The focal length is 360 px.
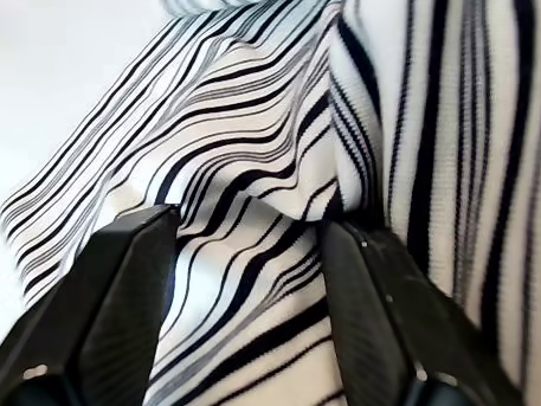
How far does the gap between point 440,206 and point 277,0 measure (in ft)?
0.375

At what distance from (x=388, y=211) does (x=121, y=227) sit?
59 millimetres

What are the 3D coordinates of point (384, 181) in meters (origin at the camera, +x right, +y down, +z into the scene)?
(0.026, -0.005, 0.083)

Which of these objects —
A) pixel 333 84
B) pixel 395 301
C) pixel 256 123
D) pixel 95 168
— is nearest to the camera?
pixel 395 301

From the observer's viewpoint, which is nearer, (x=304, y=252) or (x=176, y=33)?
(x=304, y=252)

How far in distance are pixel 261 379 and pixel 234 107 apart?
9.1 cm

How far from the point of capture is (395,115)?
7.8 centimetres

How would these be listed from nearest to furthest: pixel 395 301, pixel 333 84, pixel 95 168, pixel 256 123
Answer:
pixel 395 301
pixel 333 84
pixel 256 123
pixel 95 168

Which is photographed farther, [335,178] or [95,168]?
[95,168]

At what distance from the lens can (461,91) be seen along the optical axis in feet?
0.245

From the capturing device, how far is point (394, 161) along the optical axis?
0.261 ft

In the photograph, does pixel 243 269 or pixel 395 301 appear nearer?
pixel 395 301

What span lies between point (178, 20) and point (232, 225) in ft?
0.449

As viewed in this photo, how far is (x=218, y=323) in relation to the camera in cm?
9.4

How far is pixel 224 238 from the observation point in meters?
0.104

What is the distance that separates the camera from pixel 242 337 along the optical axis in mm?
90

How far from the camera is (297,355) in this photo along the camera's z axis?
0.083m

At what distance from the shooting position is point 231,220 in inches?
4.16

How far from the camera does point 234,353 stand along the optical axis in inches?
3.46

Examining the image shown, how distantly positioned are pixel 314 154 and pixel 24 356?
7.8 centimetres

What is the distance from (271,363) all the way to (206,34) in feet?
0.482

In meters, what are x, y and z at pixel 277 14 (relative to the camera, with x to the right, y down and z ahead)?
(0.003, -0.076, 0.143)

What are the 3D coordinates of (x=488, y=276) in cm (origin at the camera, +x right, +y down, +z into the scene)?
(4.1, 1.4, 7.0)
